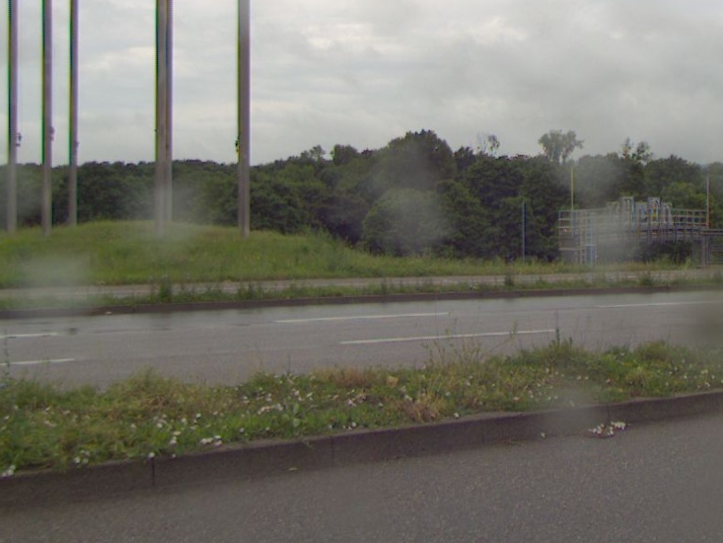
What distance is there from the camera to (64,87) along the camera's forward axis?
122 ft

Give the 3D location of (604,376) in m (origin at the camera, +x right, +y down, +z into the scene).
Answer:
(1.72, 0.72, 6.80)

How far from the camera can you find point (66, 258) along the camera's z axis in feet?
76.2

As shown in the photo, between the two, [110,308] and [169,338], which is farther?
[110,308]

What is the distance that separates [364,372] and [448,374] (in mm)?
612

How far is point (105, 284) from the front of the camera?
60.1ft

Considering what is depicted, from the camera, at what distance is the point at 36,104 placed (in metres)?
31.1

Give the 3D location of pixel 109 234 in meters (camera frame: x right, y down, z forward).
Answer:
(-7.41, -1.11, 29.87)

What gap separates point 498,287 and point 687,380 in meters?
13.8

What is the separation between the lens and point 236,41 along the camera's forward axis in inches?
1309

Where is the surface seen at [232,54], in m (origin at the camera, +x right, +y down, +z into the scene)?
(-4.81, -7.82, 36.73)

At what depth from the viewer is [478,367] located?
7158 mm

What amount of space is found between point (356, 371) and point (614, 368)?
1902 mm

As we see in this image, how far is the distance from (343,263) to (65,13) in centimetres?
1870

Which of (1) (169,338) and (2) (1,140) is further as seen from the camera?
(2) (1,140)

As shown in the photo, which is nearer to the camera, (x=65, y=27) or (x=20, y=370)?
(x=20, y=370)

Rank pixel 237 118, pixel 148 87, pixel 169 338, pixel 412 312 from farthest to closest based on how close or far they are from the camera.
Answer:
1. pixel 237 118
2. pixel 148 87
3. pixel 412 312
4. pixel 169 338

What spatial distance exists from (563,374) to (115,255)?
18.4m

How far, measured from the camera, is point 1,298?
1723 centimetres

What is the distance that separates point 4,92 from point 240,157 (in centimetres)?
815

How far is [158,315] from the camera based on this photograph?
18.1 meters

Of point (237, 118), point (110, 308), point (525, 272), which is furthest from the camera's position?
point (237, 118)

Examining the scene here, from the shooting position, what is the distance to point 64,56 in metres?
37.1
